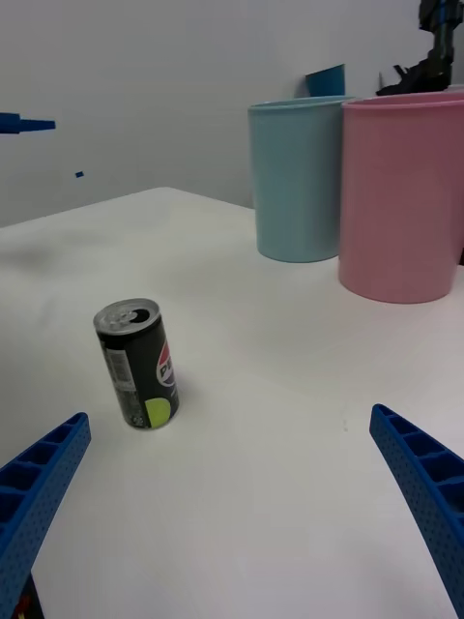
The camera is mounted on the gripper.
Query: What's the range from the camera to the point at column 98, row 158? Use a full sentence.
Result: Looking through the camera, the point at column 98, row 158 is about 1.467 meters away.
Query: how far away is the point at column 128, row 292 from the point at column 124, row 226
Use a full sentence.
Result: The point at column 124, row 226 and the point at column 128, row 292 sit about 0.321 meters from each other.
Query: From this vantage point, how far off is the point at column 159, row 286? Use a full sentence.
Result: The point at column 159, row 286 appears at a camera distance of 0.567 meters.
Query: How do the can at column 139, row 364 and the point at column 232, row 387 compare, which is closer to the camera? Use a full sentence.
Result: Between the point at column 232, row 387 and the can at column 139, row 364, the nearer to the camera turns out to be the can at column 139, row 364.
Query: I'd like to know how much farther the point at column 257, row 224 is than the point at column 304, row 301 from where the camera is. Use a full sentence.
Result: The camera's distance to the point at column 257, row 224 is greater than its distance to the point at column 304, row 301 by 0.127 meters.
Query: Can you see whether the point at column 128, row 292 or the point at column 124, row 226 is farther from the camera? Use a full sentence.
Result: When the point at column 128, row 292 and the point at column 124, row 226 are compared by camera distance, the farther is the point at column 124, row 226.
